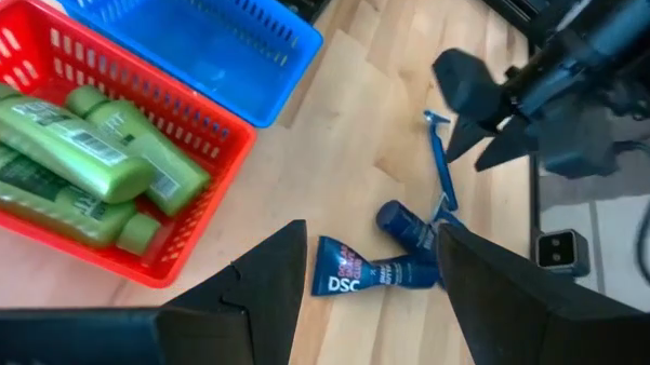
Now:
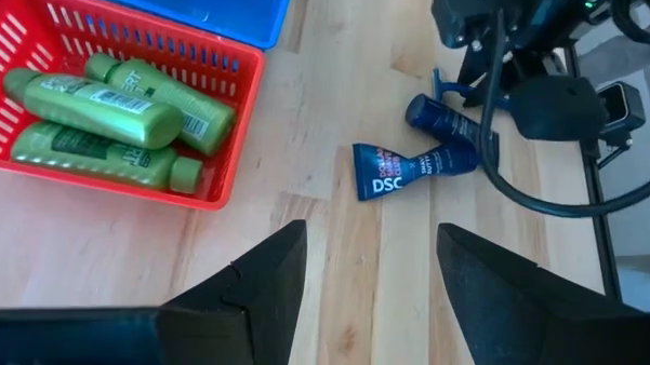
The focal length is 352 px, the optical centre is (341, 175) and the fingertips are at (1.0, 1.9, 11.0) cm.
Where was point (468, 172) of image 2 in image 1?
[425, 289]
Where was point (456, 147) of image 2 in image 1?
[418, 263]
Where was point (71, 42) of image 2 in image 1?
[63, 67]
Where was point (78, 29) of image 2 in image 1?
[74, 58]
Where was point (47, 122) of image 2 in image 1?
[2, 145]
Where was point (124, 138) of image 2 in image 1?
[84, 186]
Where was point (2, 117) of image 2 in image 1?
out of view
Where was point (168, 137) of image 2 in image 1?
[132, 193]
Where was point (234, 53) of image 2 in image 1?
[226, 121]
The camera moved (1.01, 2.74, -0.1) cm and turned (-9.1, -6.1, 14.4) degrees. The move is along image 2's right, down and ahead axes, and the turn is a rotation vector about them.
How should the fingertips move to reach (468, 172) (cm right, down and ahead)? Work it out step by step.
Match in image 1: (425, 289)
Lens distortion: small
With the camera's turn undone = (425, 289) rotated by (9.1, 6.1, -14.4) degrees = (481, 204)
Parallax in y = 204 - 172 = 32 px
Pixels from centre = 204 - 175 = 29 px
Depth = (focal length · move down - pixels from centre · move ahead) / parallax = (352 · 2.74 - 29 · (-0.1)) / 32 = (964.48 - (-2.9)) / 32 = 967.38 / 32 = 30.2 cm
Right of the camera = (x - centre x) · depth / focal length = (468 - 341) · 30.2 / 352 = 10.9 cm
Down from the camera = (y - centre y) · depth / focal length = (172 - 175) · 30.2 / 352 = -0.3 cm
Offset = (right, down, depth) - fingertips = (10.9, -0.3, 30.2) - (1.0, 1.9, 11.0) = (9.9, -2.2, 19.2) cm
Between the fingers? no
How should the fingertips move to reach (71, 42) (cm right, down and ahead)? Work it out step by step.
Match in image 1: (63, 67)
Lens distortion: small
With the camera's turn undone = (63, 67) rotated by (9.1, 6.1, -14.4) degrees = (85, 82)
Parallax in y = 82 - 42 = 40 px
Pixels from centre = 82 - 175 = -93 px
Depth = (focal length · move down - pixels from centre · move ahead) / parallax = (352 · 2.74 - (-93) · (-0.1)) / 40 = (964.48 - 9.3) / 40 = 955.18 / 40 = 23.9 cm
Right of the camera ≈ -18.6 cm
Down from the camera ≈ -9.2 cm
Offset = (right, down, depth) - fingertips = (-18.6, -9.2, 23.9) - (1.0, 1.9, 11.0) = (-19.6, -11.1, 12.9) cm
Between the fingers? no
